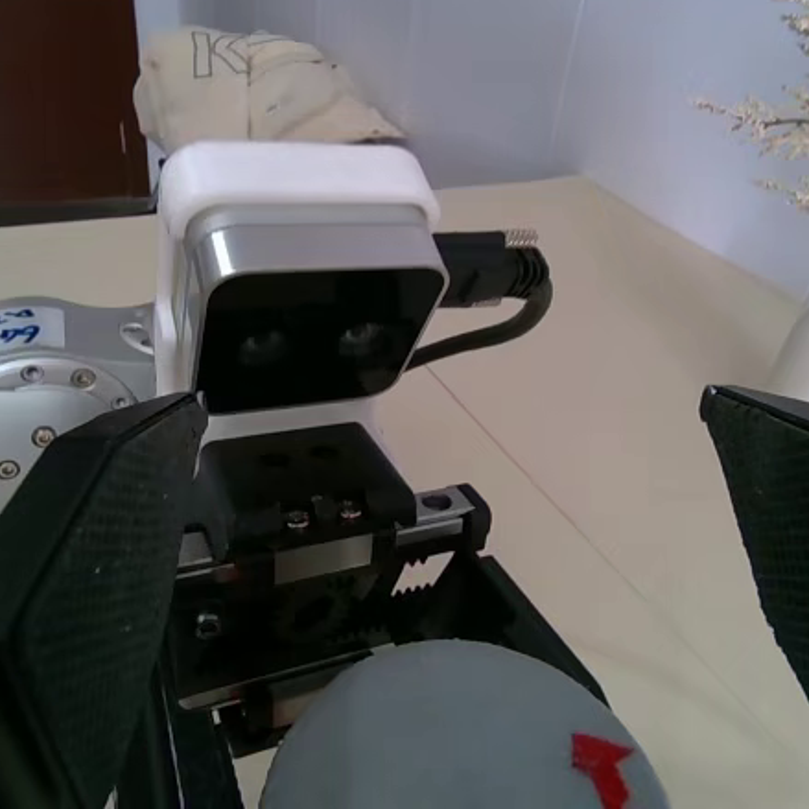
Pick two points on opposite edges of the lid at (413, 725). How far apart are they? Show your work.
Physical span ~ 4.0 cm
Opposite edges: (295, 725), (623, 725)
Span in the image = 623 - 295 = 328 px
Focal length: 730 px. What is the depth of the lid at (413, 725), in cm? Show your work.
Distance = focal length * physical span / span in the image = 730 * 4.0 / 328 = 8.9 cm
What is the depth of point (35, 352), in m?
0.180
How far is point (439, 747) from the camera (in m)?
0.081
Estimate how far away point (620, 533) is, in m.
0.405
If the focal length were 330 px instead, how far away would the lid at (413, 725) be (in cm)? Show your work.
Distance = focal length * physical span / span in the image = 330 * 4.0 / 328 = 4.0 cm
